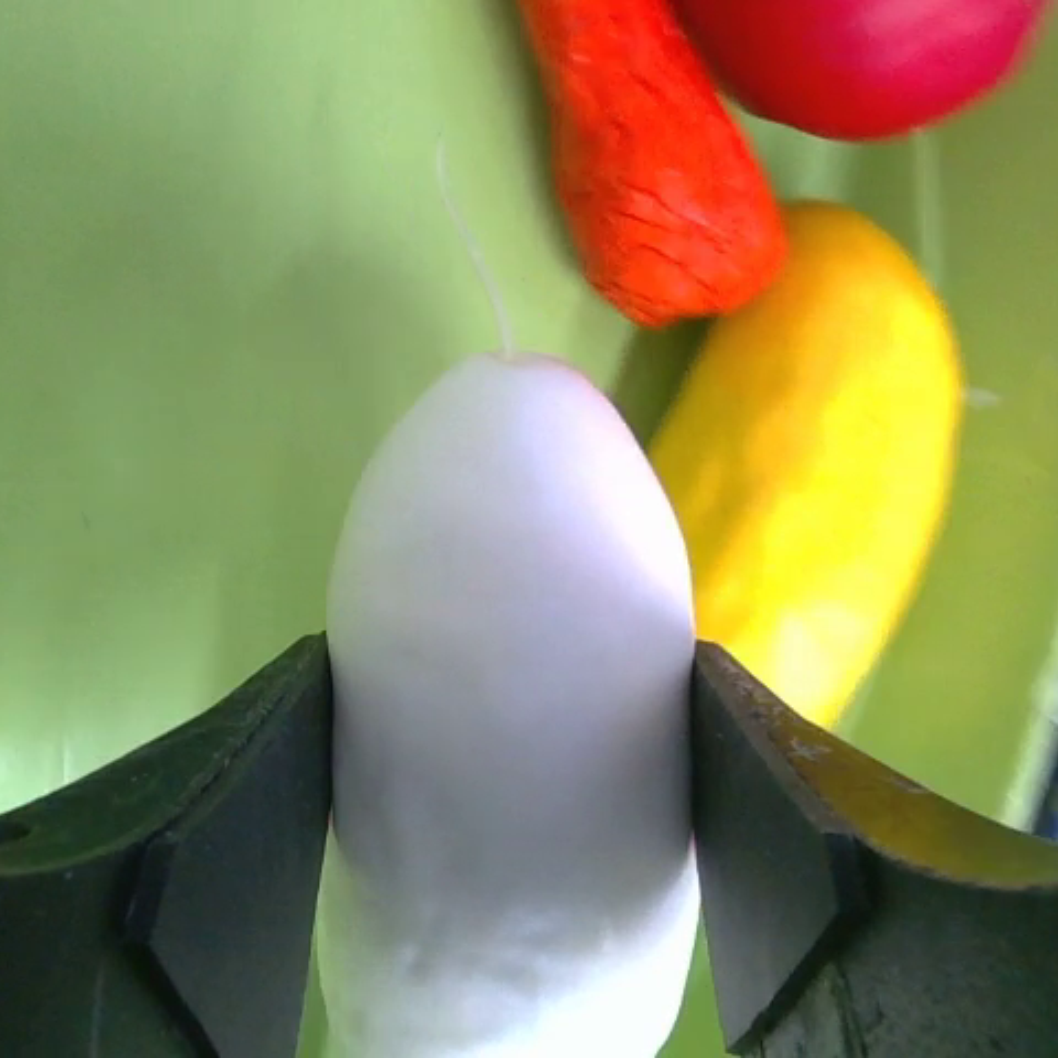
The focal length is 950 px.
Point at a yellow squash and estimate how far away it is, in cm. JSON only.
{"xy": [810, 486], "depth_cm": 18.6}
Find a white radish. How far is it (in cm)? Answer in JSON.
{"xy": [512, 508], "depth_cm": 11.8}
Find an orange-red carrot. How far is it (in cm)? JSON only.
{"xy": [646, 155], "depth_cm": 17.1}
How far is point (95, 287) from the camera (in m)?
0.15
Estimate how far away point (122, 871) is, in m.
0.07
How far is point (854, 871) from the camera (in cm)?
6.9
